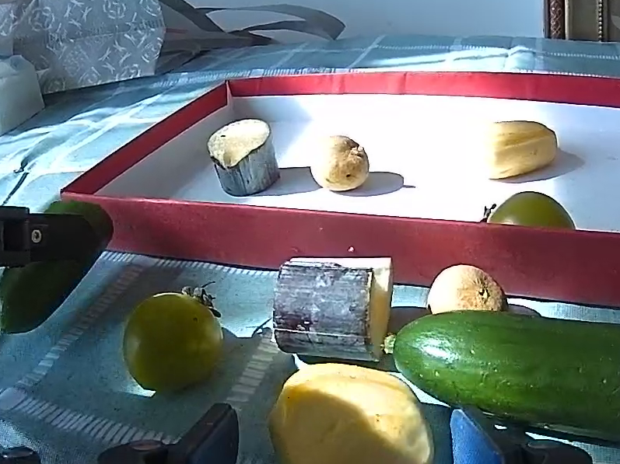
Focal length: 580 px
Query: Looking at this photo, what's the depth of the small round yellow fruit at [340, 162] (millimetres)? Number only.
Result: 292
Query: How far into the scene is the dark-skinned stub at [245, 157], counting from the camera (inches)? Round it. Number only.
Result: 12
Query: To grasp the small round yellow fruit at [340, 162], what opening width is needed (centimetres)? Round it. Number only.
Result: 3
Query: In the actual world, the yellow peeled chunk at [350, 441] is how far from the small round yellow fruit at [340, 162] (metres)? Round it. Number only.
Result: 0.19
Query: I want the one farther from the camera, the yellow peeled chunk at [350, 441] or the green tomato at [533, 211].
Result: green tomato
